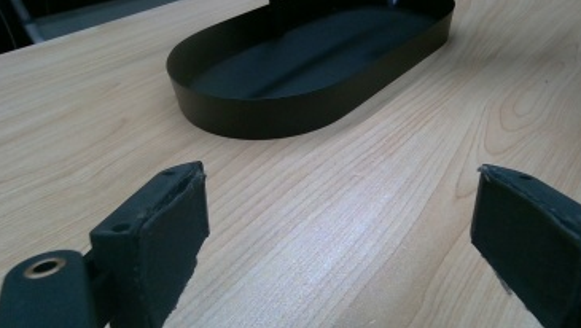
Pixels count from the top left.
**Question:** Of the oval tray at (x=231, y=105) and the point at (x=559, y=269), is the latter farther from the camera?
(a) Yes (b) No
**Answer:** (b) No

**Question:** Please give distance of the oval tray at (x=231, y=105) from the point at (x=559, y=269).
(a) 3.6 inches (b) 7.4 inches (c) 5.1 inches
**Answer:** (b) 7.4 inches

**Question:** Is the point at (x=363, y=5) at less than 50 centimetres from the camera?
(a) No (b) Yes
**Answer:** (b) Yes

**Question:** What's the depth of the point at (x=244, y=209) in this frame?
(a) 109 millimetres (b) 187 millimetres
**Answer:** (b) 187 millimetres

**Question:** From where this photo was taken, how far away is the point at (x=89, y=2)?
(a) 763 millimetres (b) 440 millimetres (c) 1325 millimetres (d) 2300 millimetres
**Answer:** (c) 1325 millimetres

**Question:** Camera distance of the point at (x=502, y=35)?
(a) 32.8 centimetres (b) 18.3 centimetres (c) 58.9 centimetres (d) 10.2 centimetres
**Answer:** (a) 32.8 centimetres

